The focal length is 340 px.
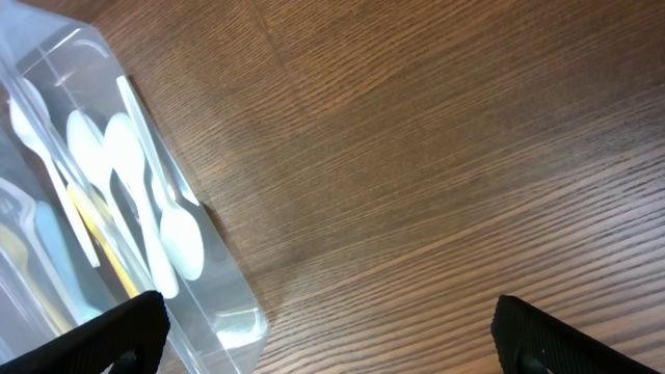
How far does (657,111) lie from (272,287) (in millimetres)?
292

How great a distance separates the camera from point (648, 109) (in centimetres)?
20.6

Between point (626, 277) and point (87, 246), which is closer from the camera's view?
point (626, 277)

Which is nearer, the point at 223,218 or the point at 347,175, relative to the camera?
the point at 347,175

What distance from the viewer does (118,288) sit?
0.309 meters

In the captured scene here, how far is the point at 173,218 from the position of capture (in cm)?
27.7

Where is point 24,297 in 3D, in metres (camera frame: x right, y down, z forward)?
(-0.306, 0.112, 0.335)

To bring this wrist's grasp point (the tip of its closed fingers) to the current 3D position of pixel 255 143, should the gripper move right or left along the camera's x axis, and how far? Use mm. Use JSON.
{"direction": "left", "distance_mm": 56}

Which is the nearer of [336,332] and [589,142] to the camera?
[589,142]

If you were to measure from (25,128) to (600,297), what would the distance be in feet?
1.543

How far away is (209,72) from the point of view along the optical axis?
248 mm

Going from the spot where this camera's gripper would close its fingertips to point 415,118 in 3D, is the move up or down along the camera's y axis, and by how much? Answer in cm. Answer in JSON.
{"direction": "up", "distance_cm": 8.1}

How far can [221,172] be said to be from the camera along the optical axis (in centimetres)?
26.6

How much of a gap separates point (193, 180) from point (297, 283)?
0.119 metres

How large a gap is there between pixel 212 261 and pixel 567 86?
0.289 metres

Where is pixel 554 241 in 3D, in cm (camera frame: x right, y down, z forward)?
(15.8, 3.9, 23.4)

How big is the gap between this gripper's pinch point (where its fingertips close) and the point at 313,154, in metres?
0.166

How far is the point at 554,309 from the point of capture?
24.5cm

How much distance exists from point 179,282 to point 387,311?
0.180 meters

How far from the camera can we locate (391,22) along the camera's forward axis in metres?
0.219

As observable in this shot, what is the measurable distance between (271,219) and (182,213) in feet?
0.248

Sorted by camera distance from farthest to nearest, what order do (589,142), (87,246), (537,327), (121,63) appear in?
1. (87,246)
2. (121,63)
3. (589,142)
4. (537,327)

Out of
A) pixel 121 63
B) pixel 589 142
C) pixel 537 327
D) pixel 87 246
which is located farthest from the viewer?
pixel 87 246

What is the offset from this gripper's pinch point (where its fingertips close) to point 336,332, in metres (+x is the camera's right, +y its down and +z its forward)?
(0.006, 0.089, 0.187)

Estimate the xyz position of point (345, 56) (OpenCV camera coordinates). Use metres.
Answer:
(0.011, -0.088, 0.229)

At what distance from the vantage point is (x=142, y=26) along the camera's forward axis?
249 millimetres

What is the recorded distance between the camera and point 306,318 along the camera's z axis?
0.932 feet
